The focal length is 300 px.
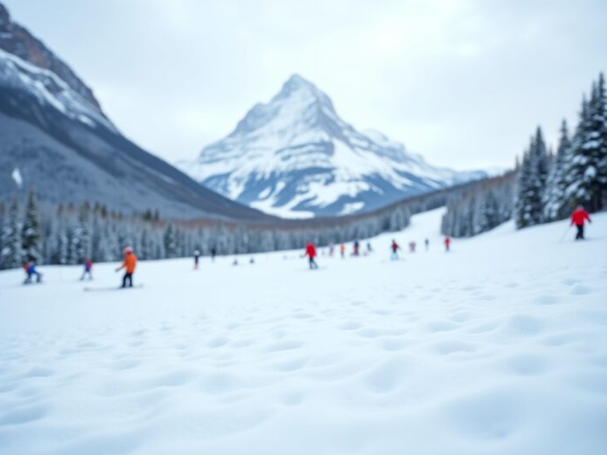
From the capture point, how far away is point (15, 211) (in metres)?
42.8

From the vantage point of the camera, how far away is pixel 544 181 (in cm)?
4347

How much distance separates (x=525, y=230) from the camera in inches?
1141

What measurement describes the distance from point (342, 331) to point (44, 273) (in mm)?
35654

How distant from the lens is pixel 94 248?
62.3 metres

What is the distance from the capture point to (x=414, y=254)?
3066 centimetres

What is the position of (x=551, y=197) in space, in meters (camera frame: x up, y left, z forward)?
(3.62, -29.67, 36.26)

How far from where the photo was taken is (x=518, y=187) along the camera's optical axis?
4425 centimetres

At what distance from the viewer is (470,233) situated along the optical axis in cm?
7046

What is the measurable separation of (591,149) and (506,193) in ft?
131

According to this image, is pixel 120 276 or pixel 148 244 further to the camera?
pixel 148 244

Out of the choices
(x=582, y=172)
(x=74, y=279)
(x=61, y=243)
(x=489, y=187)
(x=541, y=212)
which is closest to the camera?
(x=74, y=279)

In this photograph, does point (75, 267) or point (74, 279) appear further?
point (75, 267)

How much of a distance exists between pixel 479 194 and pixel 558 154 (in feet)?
105

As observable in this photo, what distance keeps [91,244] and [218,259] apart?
33.9 metres

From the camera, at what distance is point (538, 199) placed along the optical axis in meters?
42.2

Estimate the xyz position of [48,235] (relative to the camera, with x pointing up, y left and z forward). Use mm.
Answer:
(-1572, 50812, 59411)

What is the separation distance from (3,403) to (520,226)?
171 ft

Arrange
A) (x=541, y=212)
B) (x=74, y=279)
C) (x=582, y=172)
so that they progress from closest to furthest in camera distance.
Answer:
(x=74, y=279), (x=582, y=172), (x=541, y=212)

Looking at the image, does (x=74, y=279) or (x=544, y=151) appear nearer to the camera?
(x=74, y=279)

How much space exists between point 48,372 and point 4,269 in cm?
5611

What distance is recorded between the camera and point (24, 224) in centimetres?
4442

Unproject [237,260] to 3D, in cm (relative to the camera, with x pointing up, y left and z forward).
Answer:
(-398, 800, 3613)
